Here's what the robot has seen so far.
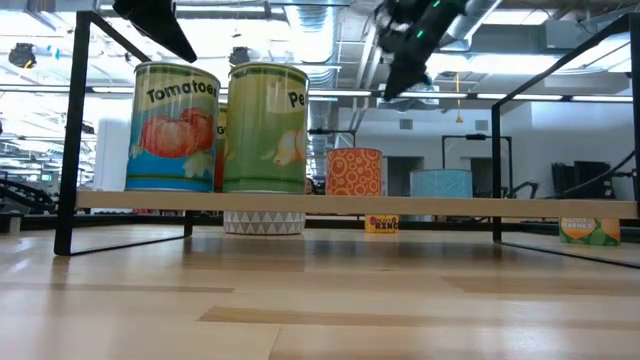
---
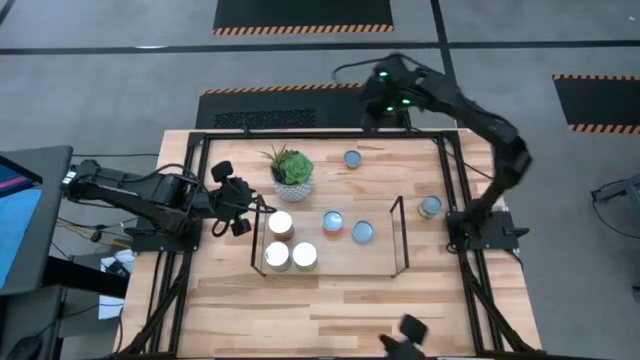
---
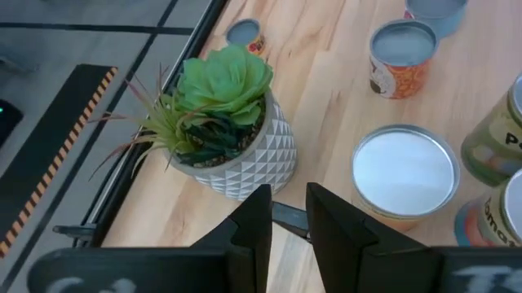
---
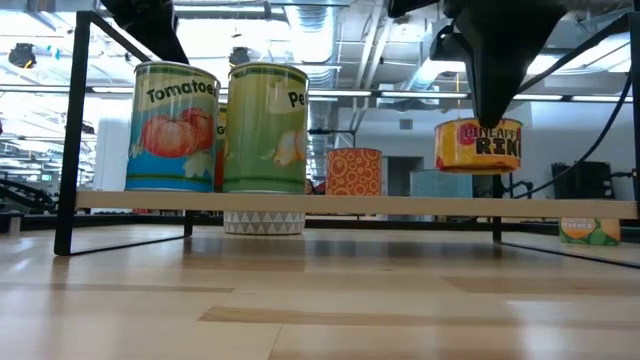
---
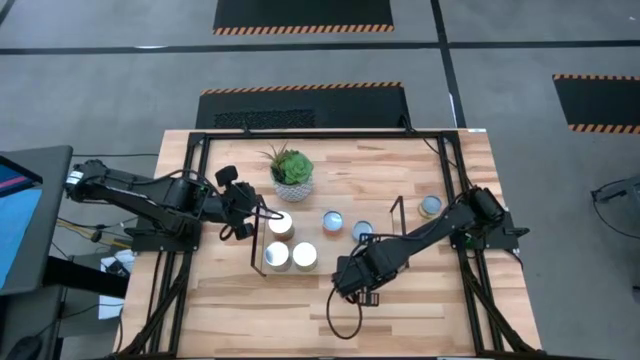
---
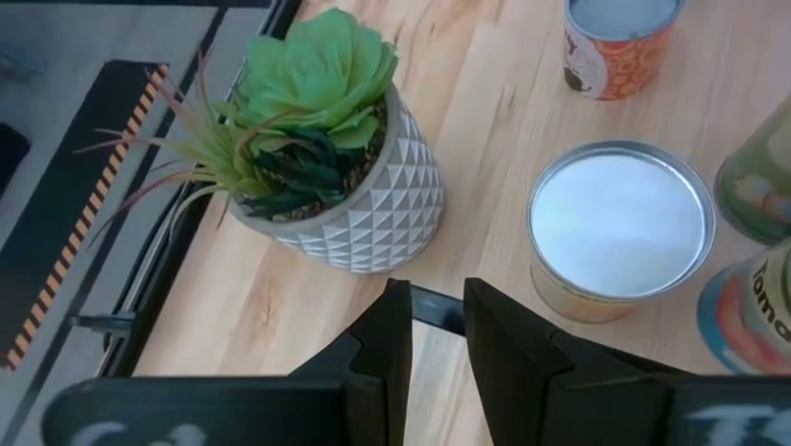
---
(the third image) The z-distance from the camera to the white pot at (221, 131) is two hundred thirty millimetres.
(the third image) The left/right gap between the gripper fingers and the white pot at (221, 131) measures forty-seven millimetres left.
